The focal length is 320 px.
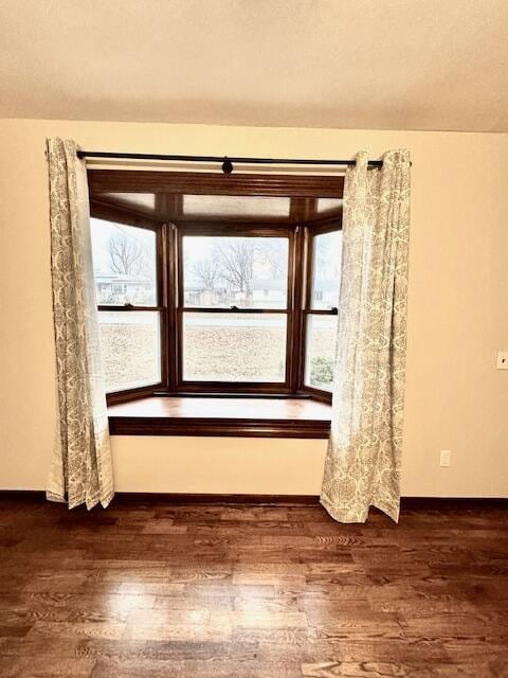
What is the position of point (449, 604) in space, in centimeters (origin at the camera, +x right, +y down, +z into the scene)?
(92, 124, 150)

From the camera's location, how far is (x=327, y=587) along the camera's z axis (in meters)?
1.58

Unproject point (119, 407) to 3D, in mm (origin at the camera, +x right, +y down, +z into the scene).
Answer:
(-995, 503, 2359)

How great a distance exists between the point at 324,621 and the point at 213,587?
1.75 ft

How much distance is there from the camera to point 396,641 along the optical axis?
133cm

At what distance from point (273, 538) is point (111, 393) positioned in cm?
150

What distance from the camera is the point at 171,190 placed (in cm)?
202

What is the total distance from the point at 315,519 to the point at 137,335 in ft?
6.10

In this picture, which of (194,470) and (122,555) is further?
(194,470)

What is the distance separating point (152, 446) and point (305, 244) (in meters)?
1.91

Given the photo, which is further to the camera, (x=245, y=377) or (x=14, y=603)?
(x=245, y=377)

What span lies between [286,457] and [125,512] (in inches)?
44.4

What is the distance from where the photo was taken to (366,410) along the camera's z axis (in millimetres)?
1981

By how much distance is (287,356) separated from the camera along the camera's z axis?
2688mm

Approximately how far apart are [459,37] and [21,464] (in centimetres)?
334

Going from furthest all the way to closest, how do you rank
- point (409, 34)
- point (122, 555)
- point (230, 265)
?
point (230, 265), point (122, 555), point (409, 34)

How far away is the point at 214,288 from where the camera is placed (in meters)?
2.66

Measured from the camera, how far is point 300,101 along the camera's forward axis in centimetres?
175

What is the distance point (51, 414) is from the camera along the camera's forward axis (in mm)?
2150

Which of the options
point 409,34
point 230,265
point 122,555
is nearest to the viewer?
point 409,34

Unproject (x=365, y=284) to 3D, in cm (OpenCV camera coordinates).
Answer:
(67, -33, 193)

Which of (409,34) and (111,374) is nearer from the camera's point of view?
(409,34)

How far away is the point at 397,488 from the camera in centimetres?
203
